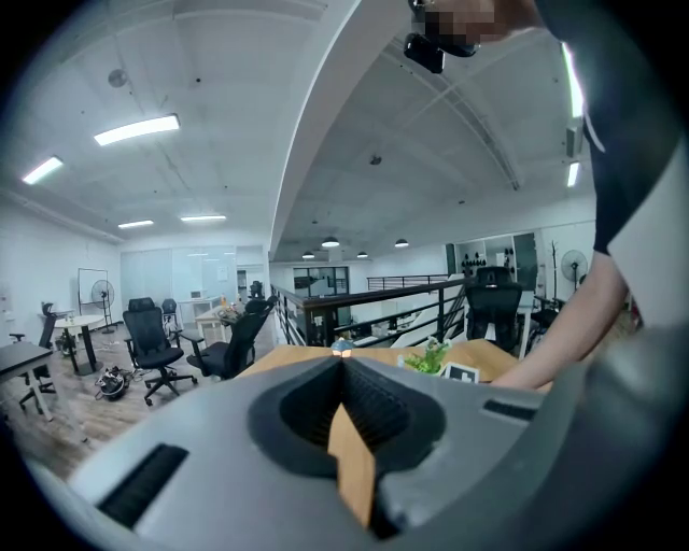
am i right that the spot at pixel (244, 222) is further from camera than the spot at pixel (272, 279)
Nope.
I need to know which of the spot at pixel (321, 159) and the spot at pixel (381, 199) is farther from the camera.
The spot at pixel (381, 199).
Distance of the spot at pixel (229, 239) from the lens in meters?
4.43m.
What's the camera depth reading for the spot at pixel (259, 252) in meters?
5.20m.
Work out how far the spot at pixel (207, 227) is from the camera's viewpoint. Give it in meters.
4.07m.
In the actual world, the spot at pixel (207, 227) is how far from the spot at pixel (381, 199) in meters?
5.53m.
